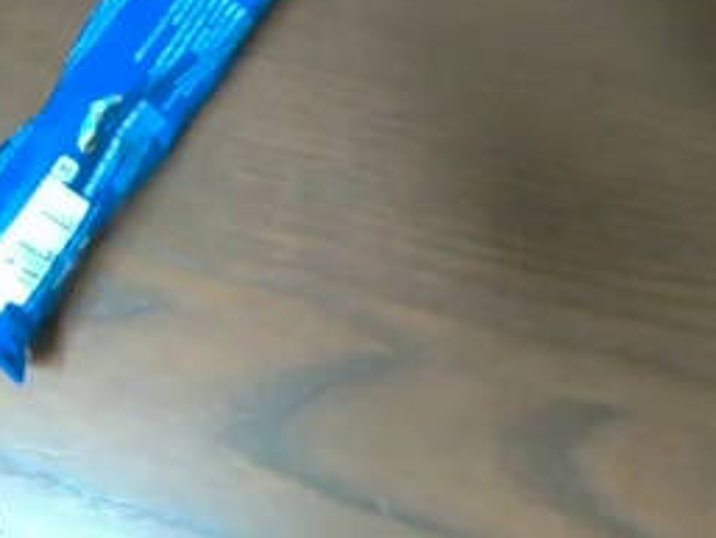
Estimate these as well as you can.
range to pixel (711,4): 33 cm
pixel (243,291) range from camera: 31 cm
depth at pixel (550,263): 32 cm
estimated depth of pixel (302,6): 32 cm
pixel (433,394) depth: 31 cm
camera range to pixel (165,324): 31 cm
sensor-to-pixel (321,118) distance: 32 cm
